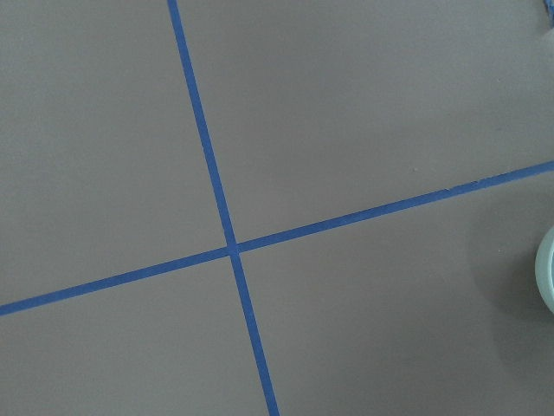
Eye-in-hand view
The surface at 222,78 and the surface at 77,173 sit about 186mm from each other.
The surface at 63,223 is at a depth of 425mm.
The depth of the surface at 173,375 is 411mm.
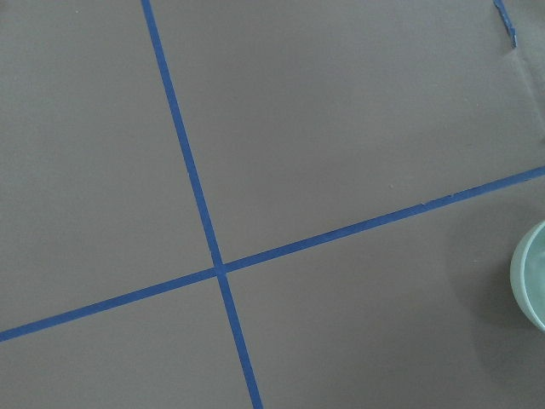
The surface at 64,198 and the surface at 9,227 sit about 64mm from each other.
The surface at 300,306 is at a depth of 427mm.
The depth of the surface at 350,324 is 426mm.
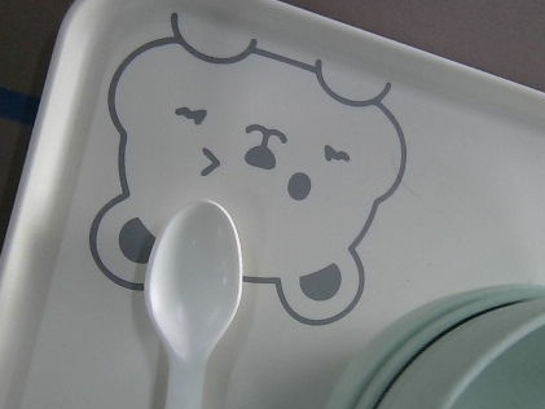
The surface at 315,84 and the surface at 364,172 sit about 39mm from each other.
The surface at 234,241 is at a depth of 219mm.
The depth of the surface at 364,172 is 235mm.
